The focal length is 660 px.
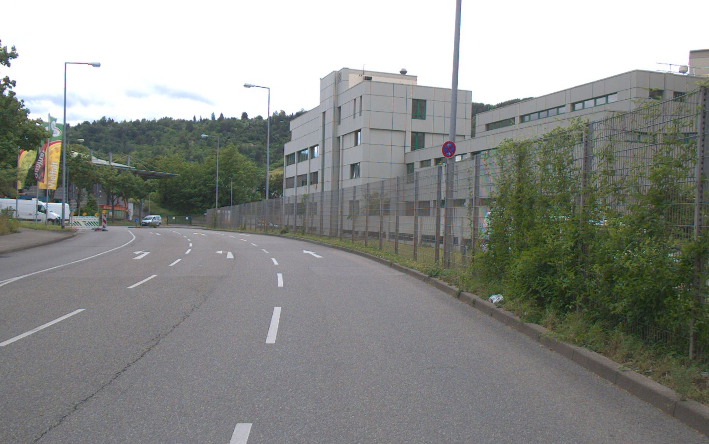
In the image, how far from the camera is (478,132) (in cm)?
6816

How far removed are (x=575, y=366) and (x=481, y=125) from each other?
62477 millimetres

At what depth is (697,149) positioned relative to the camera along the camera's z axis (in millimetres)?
6147

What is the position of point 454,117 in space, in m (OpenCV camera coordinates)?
(11.55, -11.47, 75.60)

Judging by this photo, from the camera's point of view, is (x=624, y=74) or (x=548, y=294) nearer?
(x=548, y=294)

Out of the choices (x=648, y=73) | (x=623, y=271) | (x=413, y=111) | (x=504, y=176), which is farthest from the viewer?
(x=413, y=111)

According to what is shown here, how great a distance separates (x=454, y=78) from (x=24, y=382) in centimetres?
1259

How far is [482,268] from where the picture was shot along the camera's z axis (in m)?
13.0

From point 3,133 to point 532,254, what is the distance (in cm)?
2961

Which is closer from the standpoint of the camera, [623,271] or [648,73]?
[623,271]

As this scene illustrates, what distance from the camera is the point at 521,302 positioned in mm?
9614

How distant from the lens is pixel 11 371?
21.1 feet

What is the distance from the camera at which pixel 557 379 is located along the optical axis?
6.21 meters

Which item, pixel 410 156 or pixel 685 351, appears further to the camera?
pixel 410 156

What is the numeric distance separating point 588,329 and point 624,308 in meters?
0.55

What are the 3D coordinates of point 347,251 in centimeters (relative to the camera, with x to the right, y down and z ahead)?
(-28, 115, 2721)

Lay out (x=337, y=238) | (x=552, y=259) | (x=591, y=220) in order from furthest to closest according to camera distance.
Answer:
(x=337, y=238), (x=552, y=259), (x=591, y=220)

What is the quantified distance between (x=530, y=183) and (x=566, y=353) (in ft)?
12.5

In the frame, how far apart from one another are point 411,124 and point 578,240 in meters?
66.2

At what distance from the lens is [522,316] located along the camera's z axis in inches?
366

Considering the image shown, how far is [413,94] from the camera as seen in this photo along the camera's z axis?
73.9 metres

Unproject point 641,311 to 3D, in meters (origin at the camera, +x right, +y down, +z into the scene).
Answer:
(3.00, 0.89, 6.89)

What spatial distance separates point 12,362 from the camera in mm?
6934
